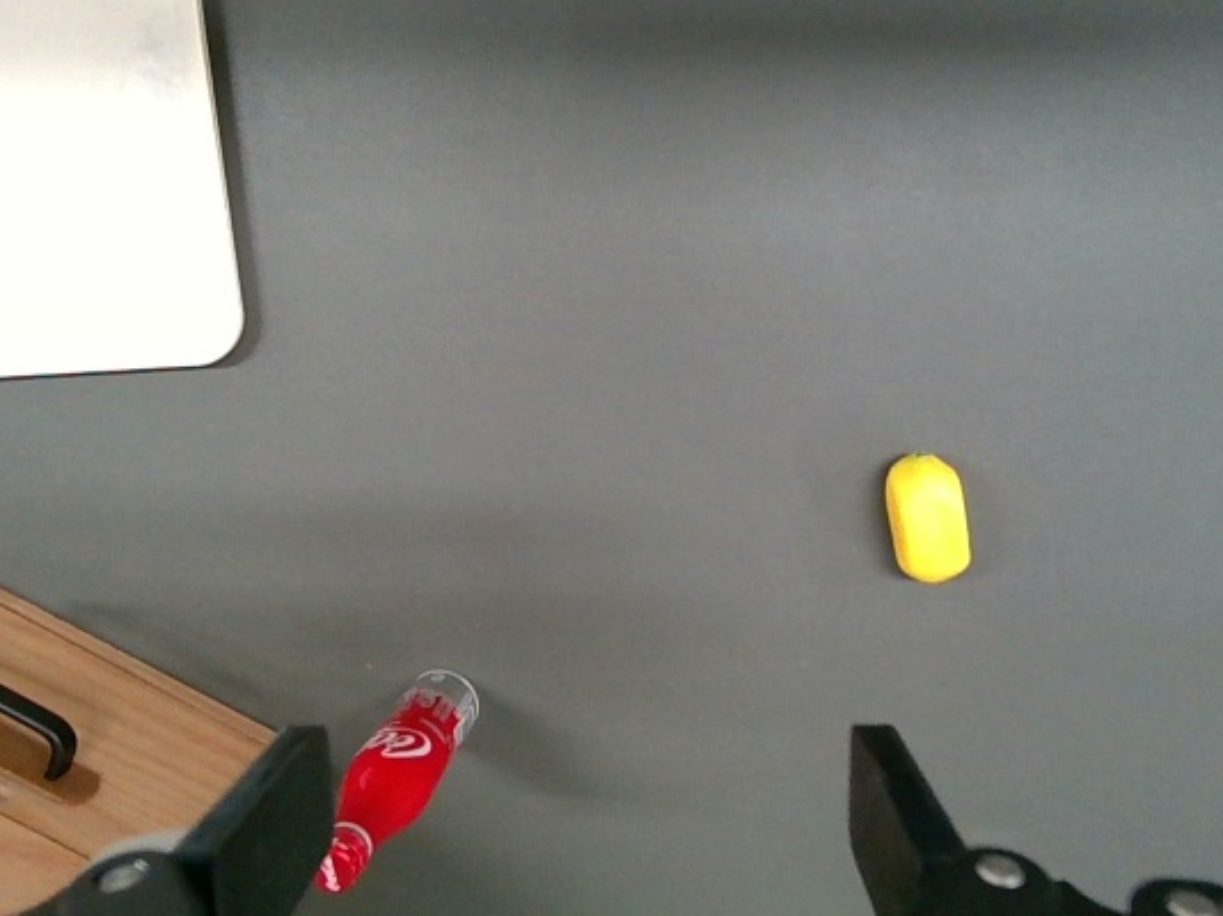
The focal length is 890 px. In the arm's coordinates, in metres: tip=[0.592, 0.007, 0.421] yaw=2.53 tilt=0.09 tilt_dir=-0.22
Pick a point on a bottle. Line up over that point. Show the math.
Bottle: pixel (392, 777)
Where the gripper would land: (676, 415)
Error right in the image ≈ -0.163 m
Error up in the image ≈ -0.195 m
Image right, in the arm's axes = (cos(yaw), sin(yaw)) = (cos(2.53), sin(2.53)) = (-0.819, 0.574)
Image up, in the arm's axes = (-sin(yaw), cos(yaw)) = (-0.574, -0.819)
Move = error right × image right + error up × image up = -0.163 × (-0.819, 0.574) + (-0.195) × (-0.574, -0.819) = (0.245, 0.066) m
New position = tip + move = (0.592, 0.007) + (0.245, 0.066) = (0.837, 0.073) m
Distance to move = √(0.245² + 0.066²) = 0.254 m
Lined up before moving (within 0.02 m)? 0.254 ≥ 0.02, so no
